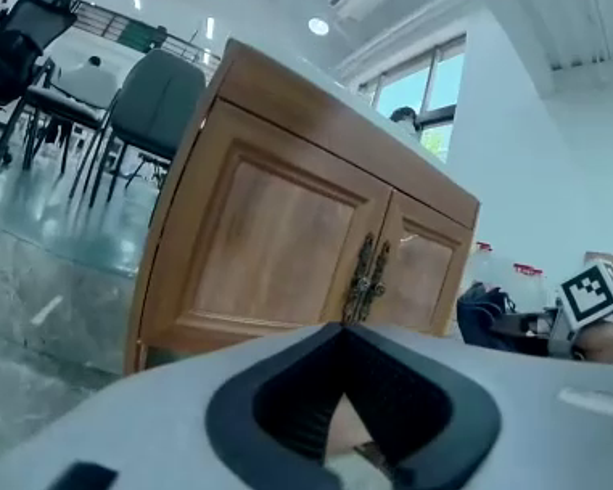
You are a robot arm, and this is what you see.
I want to know how far the surface at (459, 18) is from the camera. I need it in m. -> 2.62
What's nearer the camera in this picture, the surface at (433, 13) or the surface at (523, 39)? -> surface at (523, 39)
Which is the closer of the two, the surface at (388, 102) or the surface at (543, 225)? -> surface at (543, 225)
How far off is the surface at (216, 124) from whoever took this picture? I need it in m. -> 0.24
